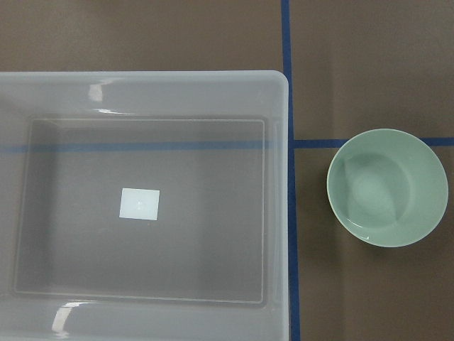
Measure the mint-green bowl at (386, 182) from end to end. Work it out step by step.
Actual size: about 12.0 cm
Opposite edges: (344, 144), (431, 231)
Size in pixels = sqrt((431 - 344)^2 + (231 - 144)^2) = 123 px
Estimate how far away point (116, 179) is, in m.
0.391
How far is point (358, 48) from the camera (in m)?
0.394
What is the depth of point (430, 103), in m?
0.381
